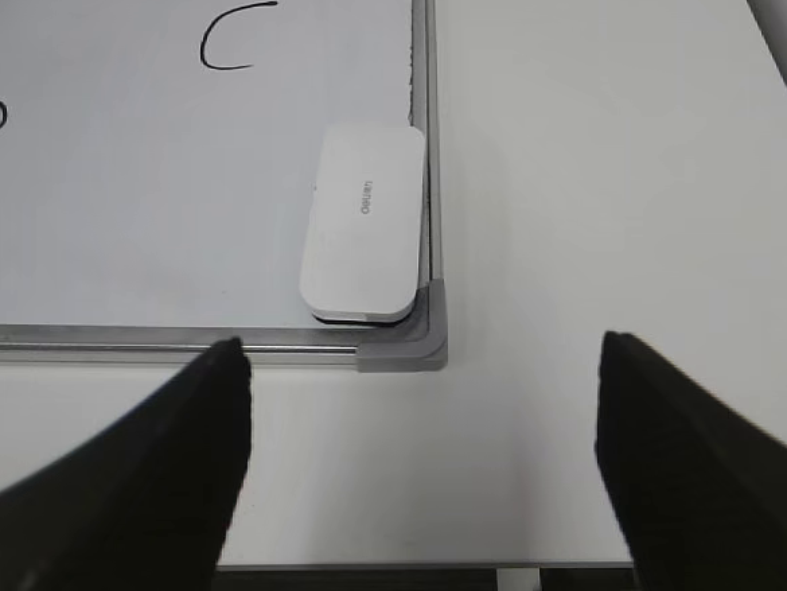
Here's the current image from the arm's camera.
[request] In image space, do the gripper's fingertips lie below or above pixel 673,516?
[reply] Above
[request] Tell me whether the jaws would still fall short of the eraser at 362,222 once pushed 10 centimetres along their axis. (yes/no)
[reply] Yes
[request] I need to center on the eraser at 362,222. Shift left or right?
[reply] Left!
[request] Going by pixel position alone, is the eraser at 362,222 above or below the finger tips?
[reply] Above
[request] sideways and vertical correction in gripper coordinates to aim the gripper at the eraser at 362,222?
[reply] Left: 3.0 centimetres and down: 7.0 centimetres
